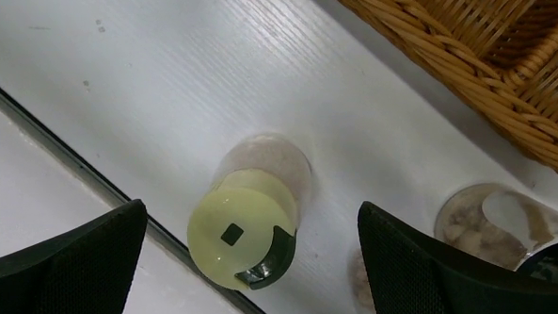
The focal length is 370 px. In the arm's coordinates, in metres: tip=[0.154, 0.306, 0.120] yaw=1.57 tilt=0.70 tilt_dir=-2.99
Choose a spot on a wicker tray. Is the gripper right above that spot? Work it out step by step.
Wicker tray: pixel (467, 6)
Where the gripper would land: (251, 207)
Offset right in the image ≈ 0.112 m
Offset up in the image ≈ 0.097 m
Image right, in the arm's axes = (cos(yaw), sin(yaw)) = (cos(1.57), sin(1.57)) = (0.001, 1.000)
Image up, in the arm's axes = (-sin(yaw), cos(yaw)) = (-1.000, 0.001)
Move = offset right * image right + offset up * image up = 0.112 * (0.001, 1.000) + 0.097 * (-1.000, 0.001) = (-0.097, 0.112) m
New position = tip + move = (0.154, 0.306) + (-0.097, 0.112) = (0.057, 0.418) m
Length of the move = sqrt((-0.097)^2 + 0.112^2) = 0.148 m
Lined up (within 0.02 m)? 0.148 >= 0.02, so no
